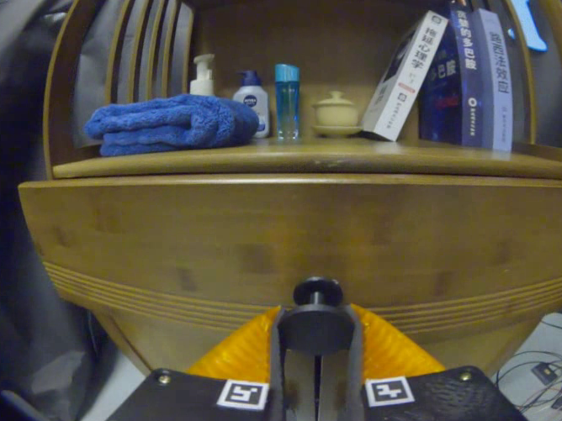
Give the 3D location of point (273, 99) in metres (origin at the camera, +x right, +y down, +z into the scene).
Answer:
(-0.019, -0.237, 0.478)

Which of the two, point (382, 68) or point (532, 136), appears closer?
point (532, 136)

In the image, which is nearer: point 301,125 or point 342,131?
point 342,131

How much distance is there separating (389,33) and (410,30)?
97mm

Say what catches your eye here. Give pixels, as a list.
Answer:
- desk (319, 160)

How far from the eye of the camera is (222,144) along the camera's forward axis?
0.245 metres

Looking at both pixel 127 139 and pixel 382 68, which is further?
pixel 382 68

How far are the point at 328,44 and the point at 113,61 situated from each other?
0.388m

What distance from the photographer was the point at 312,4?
15.91 inches

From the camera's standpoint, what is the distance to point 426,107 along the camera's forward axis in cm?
40.1

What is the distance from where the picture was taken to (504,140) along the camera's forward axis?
0.260 m

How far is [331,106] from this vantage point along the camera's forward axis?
1.243 ft

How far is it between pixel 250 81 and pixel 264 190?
0.356m

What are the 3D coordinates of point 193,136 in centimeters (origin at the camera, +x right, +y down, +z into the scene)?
(-8.0, -7.5, 23.3)

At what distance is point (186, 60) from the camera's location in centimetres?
44.8

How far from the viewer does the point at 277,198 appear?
0.516ft

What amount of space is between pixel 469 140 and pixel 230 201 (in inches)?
12.89

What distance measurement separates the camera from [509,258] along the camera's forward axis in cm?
14.9
